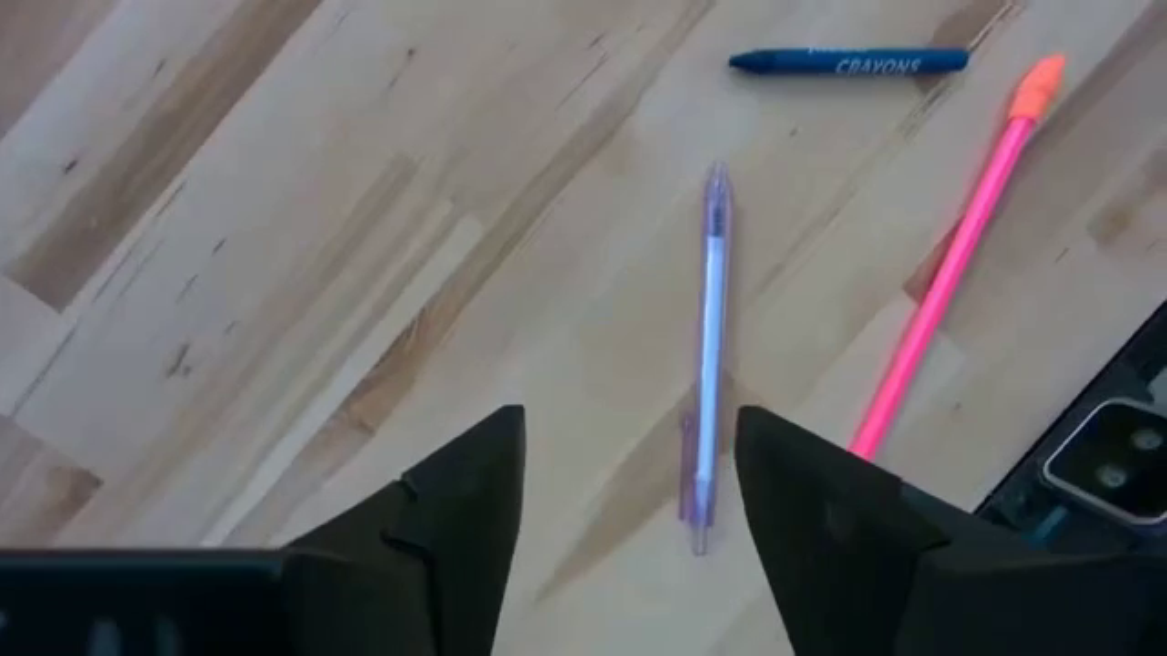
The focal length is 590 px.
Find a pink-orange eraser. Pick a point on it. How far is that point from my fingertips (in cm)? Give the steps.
Where the fingertips would meet: at (642, 437), depth ≈ 11.0 cm
Pink-orange eraser: at (1040, 84), depth ≈ 22.2 cm
Forward = object depth − fingertip depth = 22.2 − 11.0 = 11.2 cm
Right of the fingertips ≈ 16.2 cm
Down from the fingertips ≈ -11.4 cm
Distance = √(forward² + right² + down²) = √(11.2² + 16.2² + (-11.4)²) = 22.8 cm
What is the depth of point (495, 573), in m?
0.083
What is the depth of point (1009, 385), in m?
0.242
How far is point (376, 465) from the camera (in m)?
0.214
